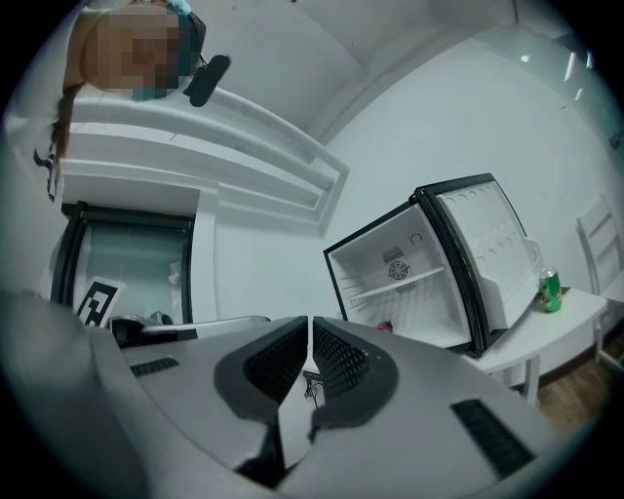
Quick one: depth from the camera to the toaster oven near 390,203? No toaster oven visible.
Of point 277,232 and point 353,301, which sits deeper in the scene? Point 277,232.
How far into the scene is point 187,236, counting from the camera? 82 centimetres.
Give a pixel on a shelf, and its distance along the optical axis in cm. 420,276, 37 centimetres
